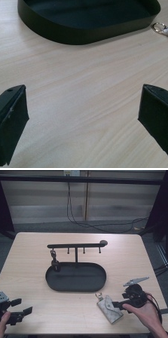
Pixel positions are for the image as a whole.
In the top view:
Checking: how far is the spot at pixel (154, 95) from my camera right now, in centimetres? 8.8 centimetres.
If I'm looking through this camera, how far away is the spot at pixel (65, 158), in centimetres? 14.5 centimetres.
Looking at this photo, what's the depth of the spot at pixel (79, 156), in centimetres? 15.1 centimetres.
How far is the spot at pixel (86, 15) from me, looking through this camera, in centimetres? 29.2 centimetres.
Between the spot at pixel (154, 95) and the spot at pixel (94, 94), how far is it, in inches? 4.4 inches.
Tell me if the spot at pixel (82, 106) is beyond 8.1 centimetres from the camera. Yes.
